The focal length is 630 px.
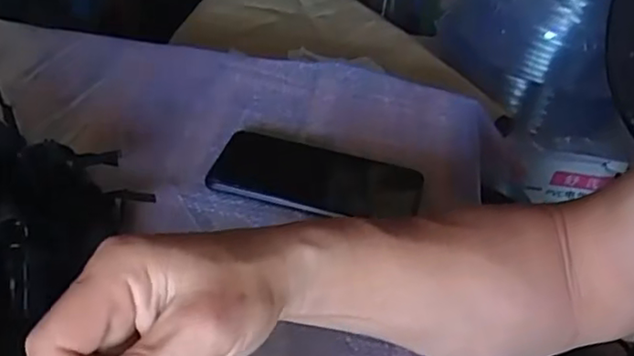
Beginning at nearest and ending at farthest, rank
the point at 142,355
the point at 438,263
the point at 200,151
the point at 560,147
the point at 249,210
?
the point at 142,355 < the point at 438,263 < the point at 249,210 < the point at 200,151 < the point at 560,147

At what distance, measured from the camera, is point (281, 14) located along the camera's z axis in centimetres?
115.0

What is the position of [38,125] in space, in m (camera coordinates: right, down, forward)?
(-0.232, -0.044, 0.528)

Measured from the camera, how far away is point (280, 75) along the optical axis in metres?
0.624

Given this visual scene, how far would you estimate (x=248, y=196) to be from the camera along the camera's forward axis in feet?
1.583

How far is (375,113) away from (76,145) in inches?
10.55

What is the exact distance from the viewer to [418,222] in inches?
14.11

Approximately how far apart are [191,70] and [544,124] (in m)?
0.643

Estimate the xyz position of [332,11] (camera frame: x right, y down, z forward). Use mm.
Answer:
(29, -320, 1216)

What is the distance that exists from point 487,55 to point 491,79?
5.5cm

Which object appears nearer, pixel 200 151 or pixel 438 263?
pixel 438 263

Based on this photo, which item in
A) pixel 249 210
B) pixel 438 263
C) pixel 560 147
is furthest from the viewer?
pixel 560 147

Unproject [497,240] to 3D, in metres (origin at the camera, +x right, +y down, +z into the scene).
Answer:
(0.104, 0.036, 0.364)

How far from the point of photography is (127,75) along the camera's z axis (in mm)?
593

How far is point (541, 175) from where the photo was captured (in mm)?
1034

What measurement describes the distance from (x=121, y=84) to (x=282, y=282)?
367 mm

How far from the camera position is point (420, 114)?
60.0 cm

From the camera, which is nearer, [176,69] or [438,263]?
[438,263]

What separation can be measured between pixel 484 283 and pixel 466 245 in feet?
0.078

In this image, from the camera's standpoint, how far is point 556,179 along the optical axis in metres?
1.041

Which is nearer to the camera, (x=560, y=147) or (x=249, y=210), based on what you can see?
(x=249, y=210)

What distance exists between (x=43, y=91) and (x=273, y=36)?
22.58 inches

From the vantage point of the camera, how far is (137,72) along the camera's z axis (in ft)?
1.958
